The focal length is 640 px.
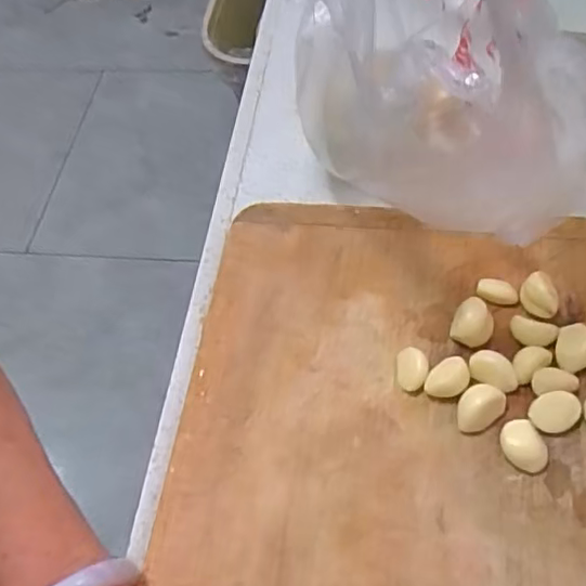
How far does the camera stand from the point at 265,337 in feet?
1.343

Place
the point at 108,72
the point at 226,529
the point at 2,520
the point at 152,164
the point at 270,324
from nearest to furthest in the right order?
the point at 2,520 < the point at 226,529 < the point at 270,324 < the point at 152,164 < the point at 108,72

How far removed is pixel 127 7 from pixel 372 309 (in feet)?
5.638

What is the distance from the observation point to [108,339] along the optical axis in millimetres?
1363

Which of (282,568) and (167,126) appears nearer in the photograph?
(282,568)

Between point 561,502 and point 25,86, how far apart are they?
69.48 inches

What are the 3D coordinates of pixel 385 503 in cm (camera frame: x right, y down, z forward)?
(5.0, 11.3, 35.4)

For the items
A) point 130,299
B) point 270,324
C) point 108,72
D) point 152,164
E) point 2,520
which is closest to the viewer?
point 2,520

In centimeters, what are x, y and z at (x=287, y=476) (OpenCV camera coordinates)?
(-0.3, 10.2, 37.0)

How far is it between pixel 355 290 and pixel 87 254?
1176 millimetres

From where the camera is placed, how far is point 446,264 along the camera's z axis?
408 mm

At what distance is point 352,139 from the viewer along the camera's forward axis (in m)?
0.454

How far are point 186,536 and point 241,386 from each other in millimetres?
87

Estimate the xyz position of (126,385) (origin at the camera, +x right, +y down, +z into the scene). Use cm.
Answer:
(-32.7, 17.9, 130.7)

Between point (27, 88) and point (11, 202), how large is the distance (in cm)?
36.4

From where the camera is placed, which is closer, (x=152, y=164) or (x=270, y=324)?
(x=270, y=324)

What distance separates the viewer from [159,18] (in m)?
1.788

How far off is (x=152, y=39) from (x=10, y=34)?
452 mm

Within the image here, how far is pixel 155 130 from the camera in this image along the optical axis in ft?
5.185

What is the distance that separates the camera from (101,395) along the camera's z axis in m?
1.299

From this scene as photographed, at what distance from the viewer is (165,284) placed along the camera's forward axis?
4.612 feet

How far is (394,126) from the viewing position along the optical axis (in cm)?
45.0
